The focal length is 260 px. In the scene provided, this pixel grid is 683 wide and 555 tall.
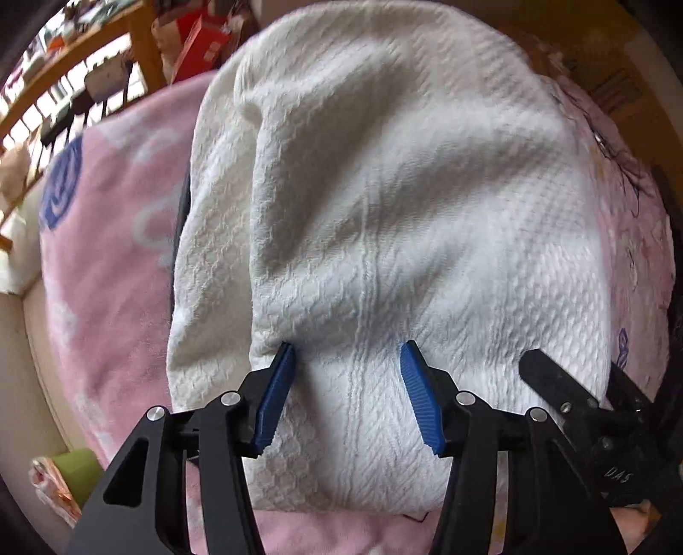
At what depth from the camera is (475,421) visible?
2.49 inches

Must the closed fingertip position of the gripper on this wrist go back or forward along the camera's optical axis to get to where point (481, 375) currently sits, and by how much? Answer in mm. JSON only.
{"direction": "back", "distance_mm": 23}

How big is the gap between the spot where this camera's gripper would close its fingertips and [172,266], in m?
0.136

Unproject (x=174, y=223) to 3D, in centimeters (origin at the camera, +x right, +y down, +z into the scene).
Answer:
(-13.0, -4.3, 16.6)

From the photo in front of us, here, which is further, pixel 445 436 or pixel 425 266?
pixel 425 266

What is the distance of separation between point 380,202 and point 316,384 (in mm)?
88

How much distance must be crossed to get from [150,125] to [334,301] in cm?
25.7

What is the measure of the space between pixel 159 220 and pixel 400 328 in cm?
19.0

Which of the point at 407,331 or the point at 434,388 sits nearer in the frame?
the point at 434,388

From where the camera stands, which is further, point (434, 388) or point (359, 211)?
point (359, 211)

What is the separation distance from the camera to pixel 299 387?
11.3cm

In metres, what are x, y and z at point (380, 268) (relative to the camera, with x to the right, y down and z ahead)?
(0.016, -0.005, 0.112)

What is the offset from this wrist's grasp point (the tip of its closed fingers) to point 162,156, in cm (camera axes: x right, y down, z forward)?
(-16.0, -14.4, 4.0)

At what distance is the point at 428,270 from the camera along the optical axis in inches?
4.44

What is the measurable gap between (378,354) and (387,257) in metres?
0.045

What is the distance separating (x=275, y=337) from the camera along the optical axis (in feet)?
0.379

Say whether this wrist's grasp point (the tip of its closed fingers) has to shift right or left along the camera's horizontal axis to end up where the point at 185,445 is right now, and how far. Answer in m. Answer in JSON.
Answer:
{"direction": "left", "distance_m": 0.052}

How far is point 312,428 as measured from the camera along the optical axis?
10.8 centimetres

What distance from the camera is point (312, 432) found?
10.7 cm

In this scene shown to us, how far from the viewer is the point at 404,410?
109mm

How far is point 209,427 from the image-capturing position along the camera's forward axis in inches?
2.42

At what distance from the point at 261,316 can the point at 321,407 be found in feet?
0.169

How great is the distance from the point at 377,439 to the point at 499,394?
6.4cm

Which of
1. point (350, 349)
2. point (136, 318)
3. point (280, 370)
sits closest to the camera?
point (280, 370)

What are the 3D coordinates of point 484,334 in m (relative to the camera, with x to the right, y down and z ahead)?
(0.067, 0.026, 0.109)

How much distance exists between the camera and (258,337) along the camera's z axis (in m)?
0.117

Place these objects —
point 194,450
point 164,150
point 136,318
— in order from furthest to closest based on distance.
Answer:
1. point 164,150
2. point 136,318
3. point 194,450
